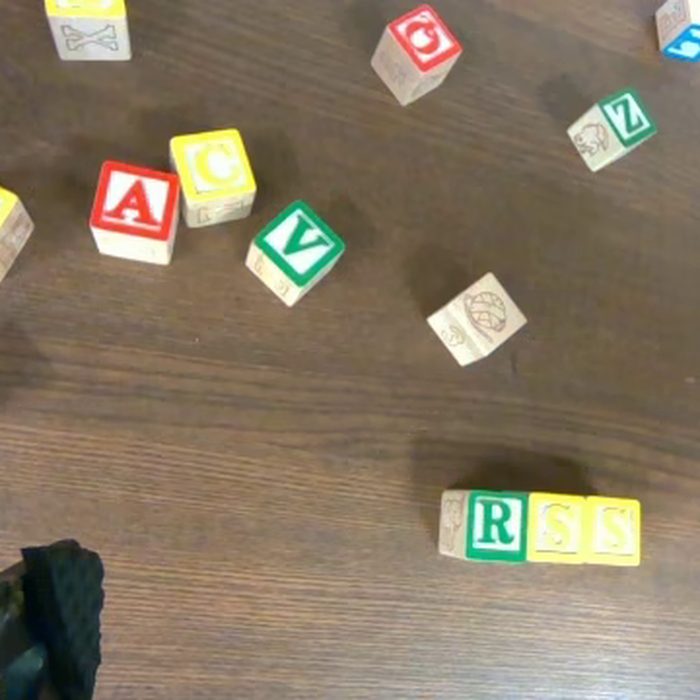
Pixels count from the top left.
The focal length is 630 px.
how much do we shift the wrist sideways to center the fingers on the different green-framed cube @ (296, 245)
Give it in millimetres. From here, 50 millimetres to the left.
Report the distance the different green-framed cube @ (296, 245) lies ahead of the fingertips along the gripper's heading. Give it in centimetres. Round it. Estimated 19 centimetres.
